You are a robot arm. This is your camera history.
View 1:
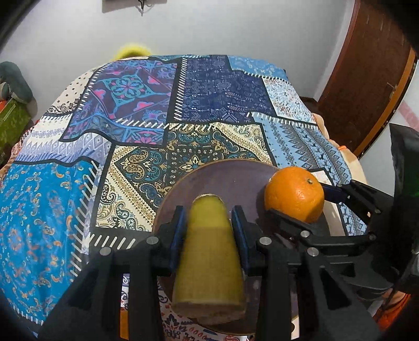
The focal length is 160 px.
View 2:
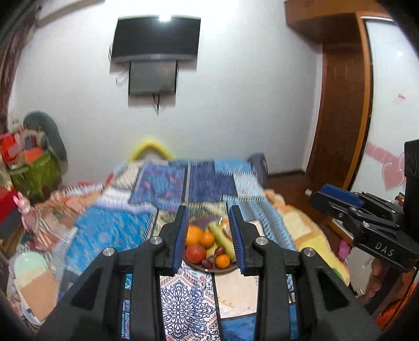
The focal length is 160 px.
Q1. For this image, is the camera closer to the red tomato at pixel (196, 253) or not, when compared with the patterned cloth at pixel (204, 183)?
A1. Yep.

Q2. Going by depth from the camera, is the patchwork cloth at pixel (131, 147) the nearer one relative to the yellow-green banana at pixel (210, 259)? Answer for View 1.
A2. Nope.

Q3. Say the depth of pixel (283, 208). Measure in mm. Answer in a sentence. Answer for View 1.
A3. I'd say 132 mm.

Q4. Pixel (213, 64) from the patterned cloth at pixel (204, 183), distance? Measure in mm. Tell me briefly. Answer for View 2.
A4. Best guess: 1144 mm.

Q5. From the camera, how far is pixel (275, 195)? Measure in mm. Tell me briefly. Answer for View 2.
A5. About 676 mm.

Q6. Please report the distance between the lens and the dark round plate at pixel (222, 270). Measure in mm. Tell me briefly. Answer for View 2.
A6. About 307 mm.

